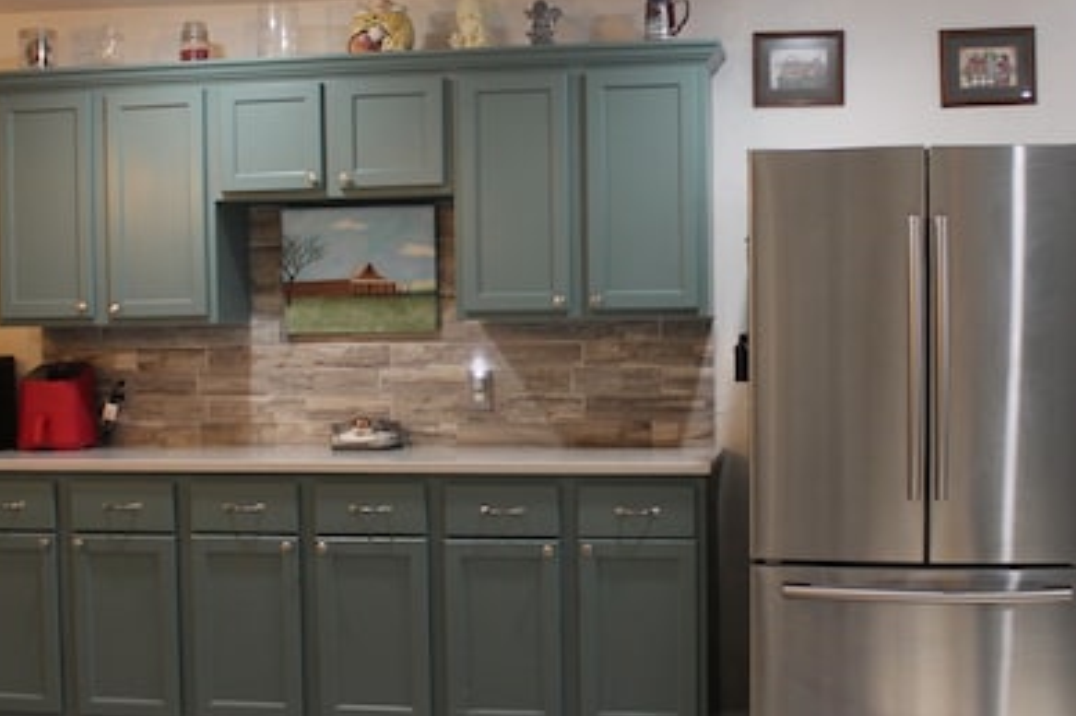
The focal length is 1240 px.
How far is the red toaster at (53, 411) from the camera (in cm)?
421.9
